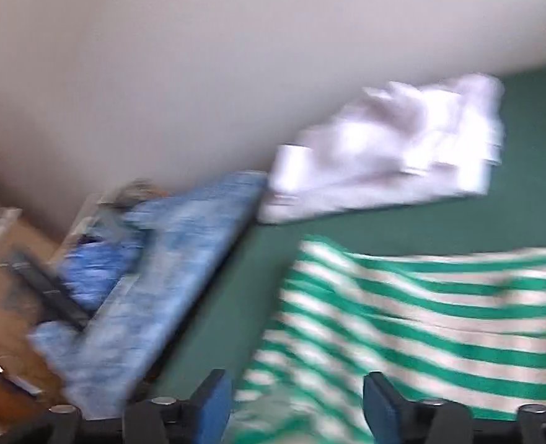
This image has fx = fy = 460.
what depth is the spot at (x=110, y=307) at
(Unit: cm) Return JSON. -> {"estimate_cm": 81.6}
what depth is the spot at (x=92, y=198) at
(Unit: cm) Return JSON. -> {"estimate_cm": 126.3}
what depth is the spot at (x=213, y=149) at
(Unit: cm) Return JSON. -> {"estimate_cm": 83.4}
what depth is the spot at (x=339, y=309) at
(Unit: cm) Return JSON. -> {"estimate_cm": 37.0}
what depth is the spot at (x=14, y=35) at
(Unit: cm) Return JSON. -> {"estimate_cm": 80.7}
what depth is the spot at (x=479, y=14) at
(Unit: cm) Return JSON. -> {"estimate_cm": 41.7}
